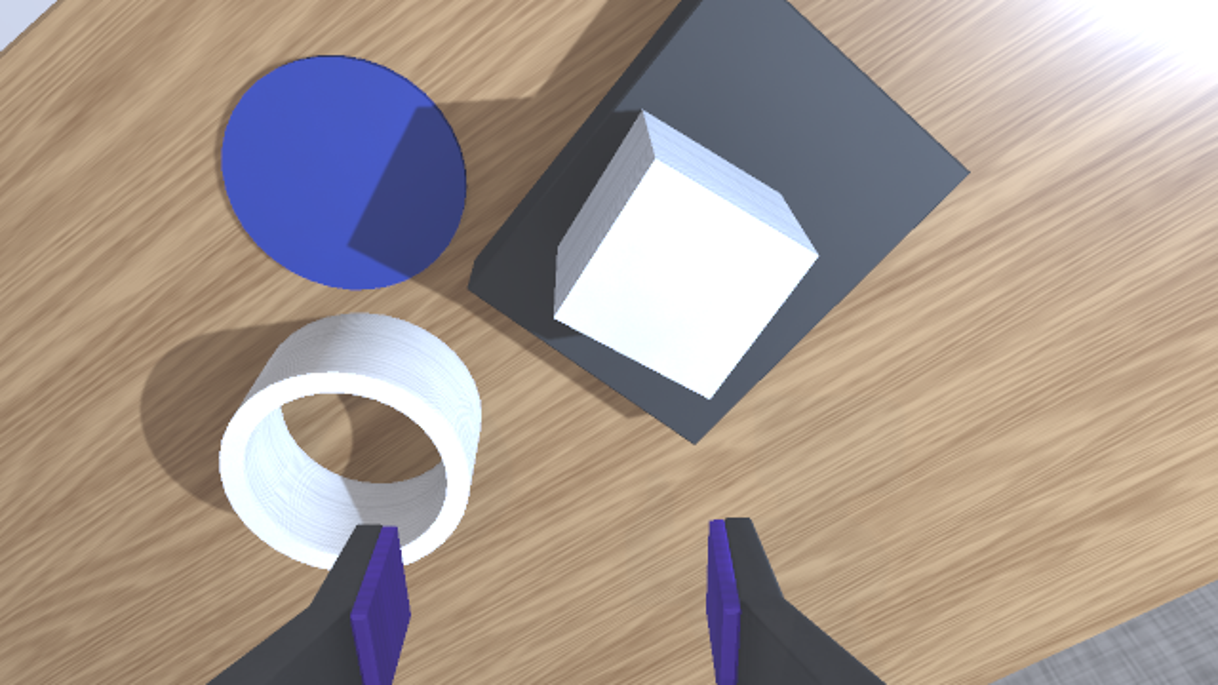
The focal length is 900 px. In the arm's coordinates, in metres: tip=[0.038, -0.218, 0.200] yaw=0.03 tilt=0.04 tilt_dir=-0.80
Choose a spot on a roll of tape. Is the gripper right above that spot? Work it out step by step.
Roll of tape: at (326, 499)
Spot straight below the gripper: (568, 180)
Gap right in the picture ≈ -0.108 m
Gap up in the picture ≈ -0.140 m
Picture right, in the arm's axes = (cos(yaw), sin(yaw)) = (cos(0.03), sin(0.03)) = (1.000, 0.030)
Picture up, in the arm's axes = (-sin(yaw), cos(yaw)) = (-0.030, 1.000)
Move = gap right × picture right + gap up × picture up = -0.108 × (1.000, 0.030) + (-0.140) × (-0.030, 1.000) = (-0.104, -0.143) m
Goal = tip + move = (0.038, -0.218) + (-0.104, -0.143) = (-0.066, -0.361) m
Length of the move = √((-0.104)² + (-0.143)²) = 0.177 m
Lined up (within 0.02 m)? 0.177 ≥ 0.02, so no
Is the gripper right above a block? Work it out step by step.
Block: at (678, 257)
Spot straight below the gripper: (568, 180)
Gap right in the picture ≈ 0.032 m
Gap up in the picture ≈ -0.006 m
Picture right, in the arm's axes = (cos(yaw), sin(yaw)) = (cos(0.03), sin(0.03)) = (1.000, 0.030)
Picture up, in the arm's axes = (-sin(yaw), cos(yaw)) = (-0.030, 1.000)
Move = gap right × picture right + gap up × picture up = 0.032 × (1.000, 0.030) + (-0.006) × (-0.030, 1.000) = (0.032, -0.005) m
Goal = tip + move = (0.038, -0.218) + (0.032, -0.005) = (0.070, -0.223) m
Length of the move = √(0.032² + (-0.005)²) = 0.032 m
Lined up (within 0.02 m)? 0.032 ≥ 0.02, so no
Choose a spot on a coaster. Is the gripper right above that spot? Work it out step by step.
Coaster: at (345, 172)
Spot straight below the gripper: (568, 180)
Gap right in the picture ≈ -0.082 m
Gap up in the picture ≈ -0.003 m
Picture right, in the arm's axes = (cos(yaw), sin(yaw)) = (cos(0.03), sin(0.03)) = (1.000, 0.030)
Picture up, in the arm's axes = (-sin(yaw), cos(yaw)) = (-0.030, 1.000)
Move = gap right × picture right + gap up × picture up = -0.082 × (1.000, 0.030) + (-0.003) × (-0.030, 1.000) = (-0.082, -0.005) m
Goal = tip + move = (0.038, -0.218) + (-0.082, -0.005) = (-0.044, -0.223) m
Length of the move = √((-0.082)² + (-0.005)²) = 0.082 m
Lined up (within 0.02 m)? 0.082 ≥ 0.02, so no
